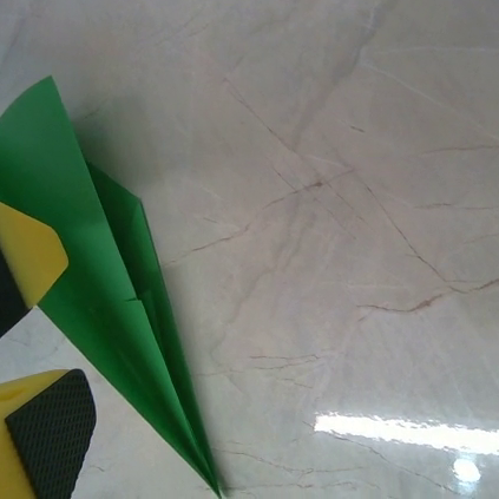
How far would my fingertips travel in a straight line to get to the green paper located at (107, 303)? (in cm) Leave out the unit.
14.2
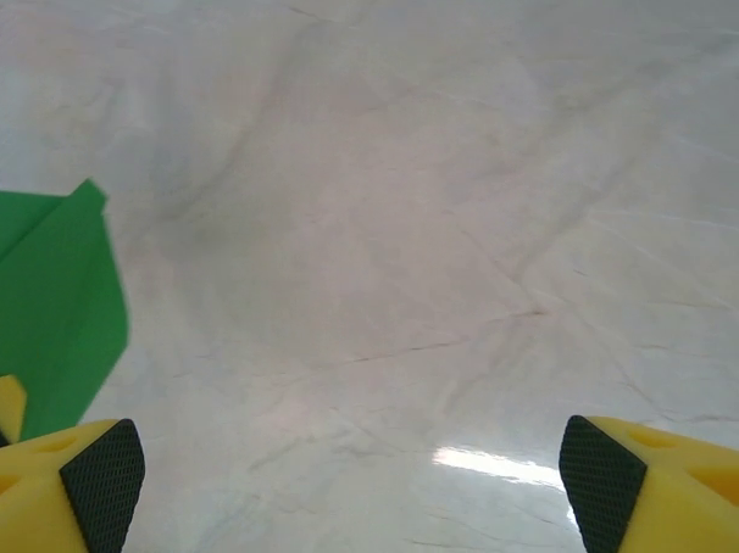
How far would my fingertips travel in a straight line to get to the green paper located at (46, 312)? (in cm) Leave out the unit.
25.1
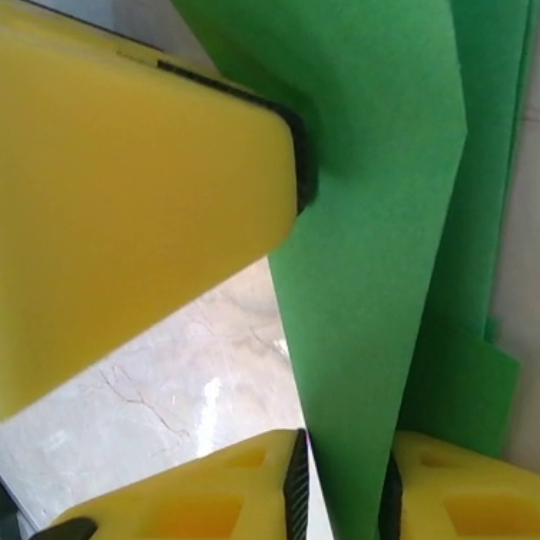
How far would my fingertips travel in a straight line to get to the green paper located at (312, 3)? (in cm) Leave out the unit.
6.9
